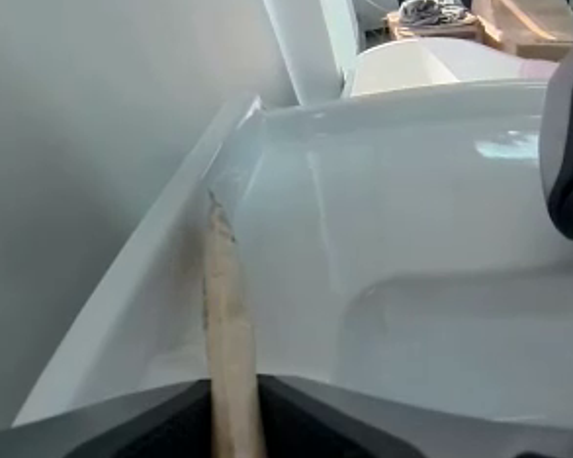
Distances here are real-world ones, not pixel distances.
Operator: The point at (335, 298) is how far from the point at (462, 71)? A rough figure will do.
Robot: 146 centimetres
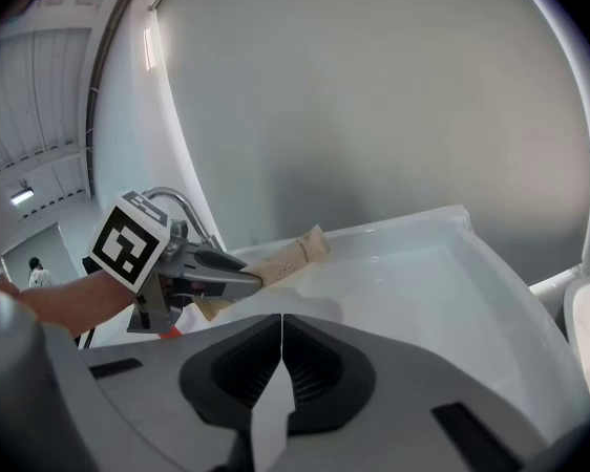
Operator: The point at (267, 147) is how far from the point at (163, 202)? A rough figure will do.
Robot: 43 centimetres
